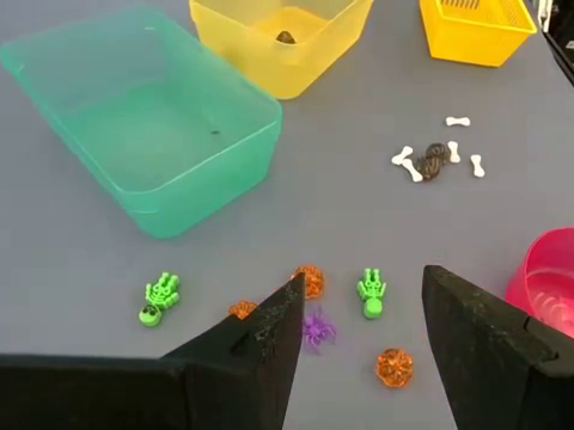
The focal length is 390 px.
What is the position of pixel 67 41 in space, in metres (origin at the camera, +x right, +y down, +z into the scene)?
(-0.174, -0.139, 0.324)

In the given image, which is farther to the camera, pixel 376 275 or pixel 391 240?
pixel 391 240

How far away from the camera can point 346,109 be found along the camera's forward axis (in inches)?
15.15

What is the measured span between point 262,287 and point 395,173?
0.158 meters

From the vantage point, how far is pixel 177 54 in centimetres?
35.2

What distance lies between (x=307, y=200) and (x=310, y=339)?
0.114m

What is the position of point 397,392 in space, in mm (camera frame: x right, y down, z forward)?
(69, 110, 233)

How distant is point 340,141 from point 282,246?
126 millimetres

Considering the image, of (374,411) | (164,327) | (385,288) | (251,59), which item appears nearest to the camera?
(374,411)

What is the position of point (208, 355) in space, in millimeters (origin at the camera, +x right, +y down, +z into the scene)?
(-12, 21, 60)

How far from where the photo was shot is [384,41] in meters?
0.463

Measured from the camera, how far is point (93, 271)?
0.882 feet

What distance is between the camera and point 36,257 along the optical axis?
0.272 m

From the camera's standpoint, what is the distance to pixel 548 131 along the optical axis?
391mm

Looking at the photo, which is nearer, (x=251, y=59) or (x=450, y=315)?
(x=450, y=315)

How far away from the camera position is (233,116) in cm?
33.3

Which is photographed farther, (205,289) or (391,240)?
(391,240)

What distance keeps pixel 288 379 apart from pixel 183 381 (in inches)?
2.05

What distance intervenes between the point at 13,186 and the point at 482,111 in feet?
1.427

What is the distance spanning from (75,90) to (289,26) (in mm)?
246

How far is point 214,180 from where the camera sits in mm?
266

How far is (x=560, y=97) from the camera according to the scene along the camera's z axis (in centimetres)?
42.9

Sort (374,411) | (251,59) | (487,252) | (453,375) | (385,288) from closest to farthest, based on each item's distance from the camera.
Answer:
(453,375) → (374,411) → (385,288) → (487,252) → (251,59)
